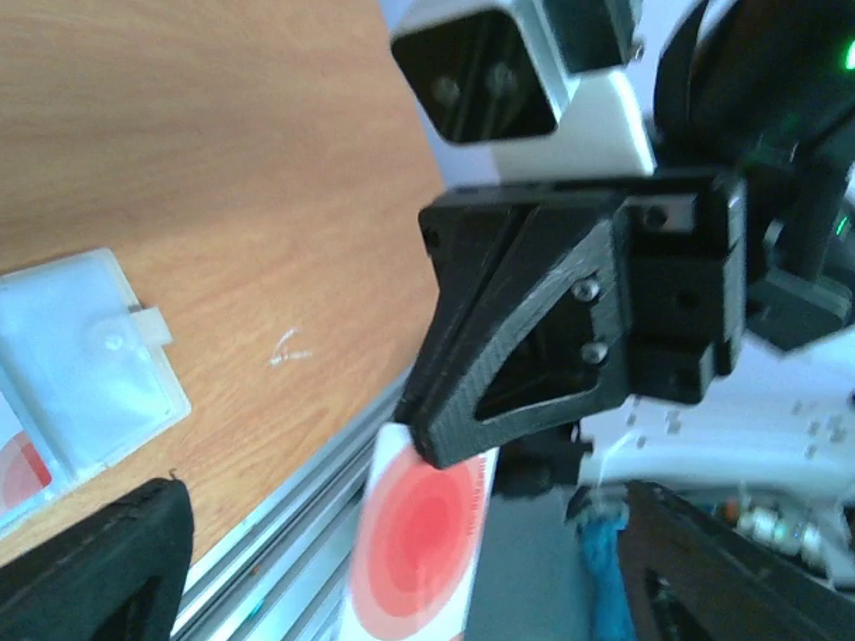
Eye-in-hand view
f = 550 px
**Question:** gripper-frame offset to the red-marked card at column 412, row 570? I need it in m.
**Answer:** 0.002 metres to the right; 0.045 metres down; 0.025 metres forward

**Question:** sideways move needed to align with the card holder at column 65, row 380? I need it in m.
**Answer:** 0.164 metres to the left

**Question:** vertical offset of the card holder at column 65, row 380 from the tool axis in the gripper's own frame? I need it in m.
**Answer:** 0.070 metres down

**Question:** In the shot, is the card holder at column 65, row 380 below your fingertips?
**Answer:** nope

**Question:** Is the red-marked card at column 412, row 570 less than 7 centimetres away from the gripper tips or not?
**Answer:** yep

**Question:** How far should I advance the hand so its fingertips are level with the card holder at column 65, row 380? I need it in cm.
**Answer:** 14.9 centimetres

